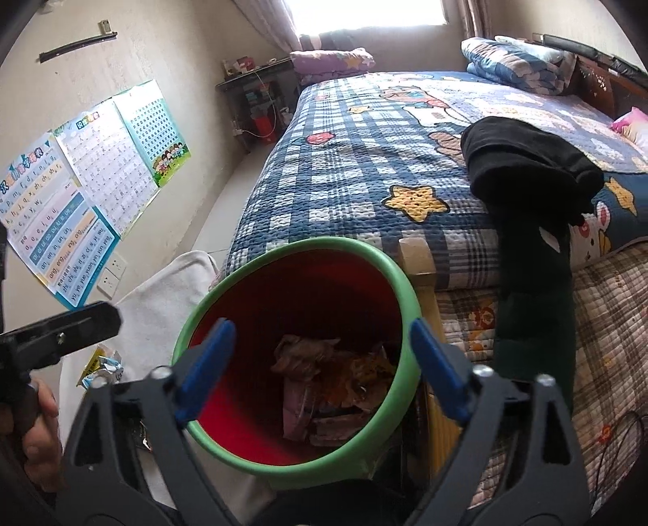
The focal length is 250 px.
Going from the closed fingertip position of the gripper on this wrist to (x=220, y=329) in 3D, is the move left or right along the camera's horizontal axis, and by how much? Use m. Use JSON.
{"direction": "left", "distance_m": 0.047}

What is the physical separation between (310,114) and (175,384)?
0.924 m

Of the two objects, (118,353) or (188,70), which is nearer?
(118,353)

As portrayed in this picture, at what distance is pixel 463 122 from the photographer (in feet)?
1.878

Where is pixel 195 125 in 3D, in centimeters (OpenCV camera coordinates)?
(-87.3, -88.2, 138.2)

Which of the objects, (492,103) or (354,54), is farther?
(354,54)

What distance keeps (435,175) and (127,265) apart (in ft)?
3.739

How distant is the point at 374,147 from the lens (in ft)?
1.631

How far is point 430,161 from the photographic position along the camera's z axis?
0.428 meters

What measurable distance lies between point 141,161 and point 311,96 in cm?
93.0

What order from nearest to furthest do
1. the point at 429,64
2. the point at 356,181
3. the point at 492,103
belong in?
1. the point at 356,181
2. the point at 492,103
3. the point at 429,64

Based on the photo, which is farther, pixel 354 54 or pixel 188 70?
pixel 354 54

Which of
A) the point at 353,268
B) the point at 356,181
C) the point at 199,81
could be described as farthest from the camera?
the point at 199,81

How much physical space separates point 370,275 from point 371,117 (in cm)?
62.2

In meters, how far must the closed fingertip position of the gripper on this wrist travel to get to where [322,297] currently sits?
0.195

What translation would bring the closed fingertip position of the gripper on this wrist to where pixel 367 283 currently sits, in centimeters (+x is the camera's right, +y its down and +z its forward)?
(4.7, -0.5, 13.5)

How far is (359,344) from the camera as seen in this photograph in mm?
335

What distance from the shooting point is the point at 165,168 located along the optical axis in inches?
43.73

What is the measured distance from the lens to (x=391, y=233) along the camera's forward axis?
1.044 feet

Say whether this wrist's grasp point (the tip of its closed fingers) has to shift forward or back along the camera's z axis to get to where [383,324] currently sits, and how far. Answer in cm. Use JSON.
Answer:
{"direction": "forward", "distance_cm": 16.5}

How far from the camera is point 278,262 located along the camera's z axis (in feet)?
0.968

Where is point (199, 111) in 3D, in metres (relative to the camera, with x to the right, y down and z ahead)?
(-0.885, -1.023, 1.424)

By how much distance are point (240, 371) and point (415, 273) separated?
24.6 centimetres

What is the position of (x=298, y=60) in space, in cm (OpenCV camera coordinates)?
(-17.9, -145.5, 145.9)

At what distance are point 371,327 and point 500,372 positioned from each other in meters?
0.181

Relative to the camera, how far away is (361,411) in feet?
0.965

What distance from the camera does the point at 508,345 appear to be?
0.222m
